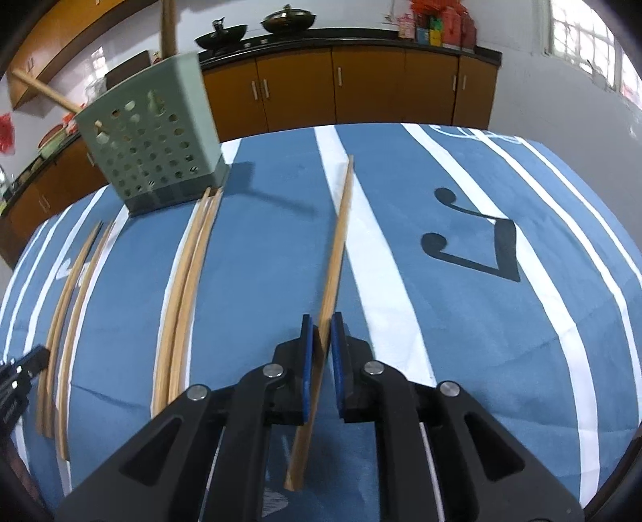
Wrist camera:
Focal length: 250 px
The camera sees pixel (396, 100) at a depth of one hundred sixteen centimetres.
The camera sees pixel (496, 218) at a depth of eighteen centimetres.
The camera is separated from pixel (477, 282) by fourteen centimetres.
Between pixel (359, 66) and pixel (354, 324), the more distant from the lens is pixel (359, 66).
Comparing pixel (250, 332) and pixel (287, 204), the smaller distance from the camera belongs to pixel (250, 332).
